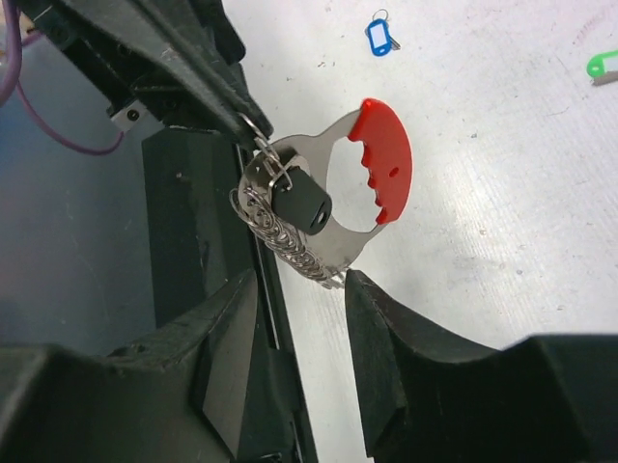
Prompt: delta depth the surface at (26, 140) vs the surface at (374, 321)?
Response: 21.7 inches

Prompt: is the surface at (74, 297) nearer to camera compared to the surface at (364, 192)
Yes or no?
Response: no

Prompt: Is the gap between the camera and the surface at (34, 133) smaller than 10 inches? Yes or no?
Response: no

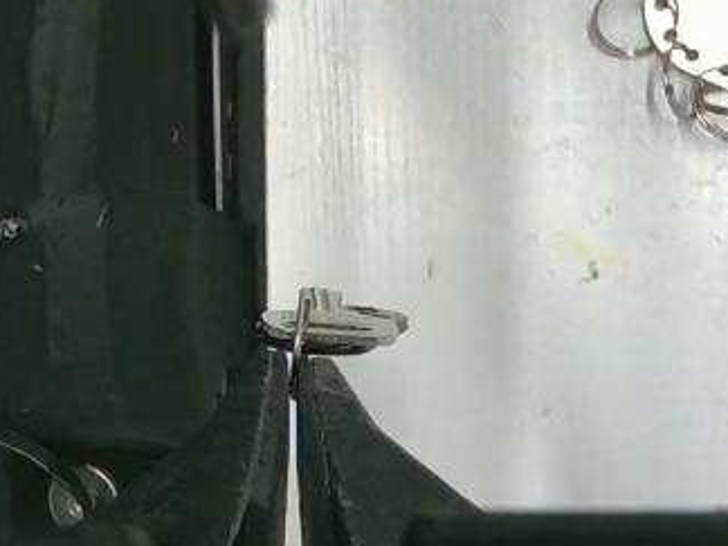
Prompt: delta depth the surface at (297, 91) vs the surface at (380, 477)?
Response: 8.0 inches

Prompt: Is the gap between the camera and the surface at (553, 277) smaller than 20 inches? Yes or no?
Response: yes

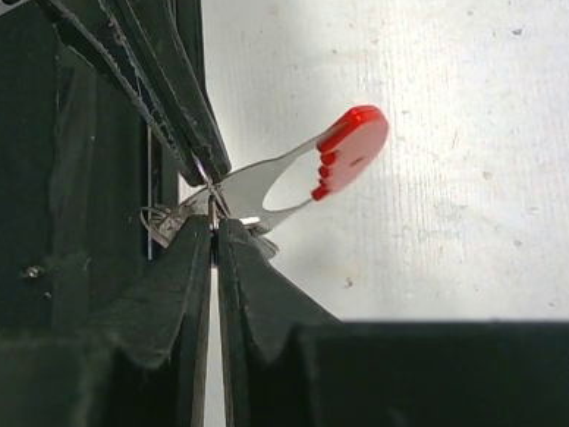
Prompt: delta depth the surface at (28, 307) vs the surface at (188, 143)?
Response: 9.2 inches

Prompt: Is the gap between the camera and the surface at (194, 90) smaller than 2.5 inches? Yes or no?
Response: no

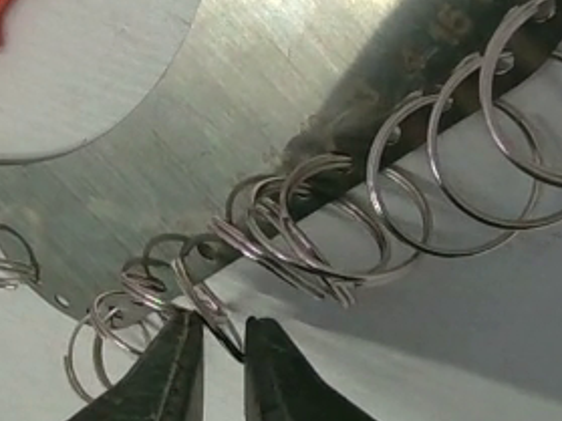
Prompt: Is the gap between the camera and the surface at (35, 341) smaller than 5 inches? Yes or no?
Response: no

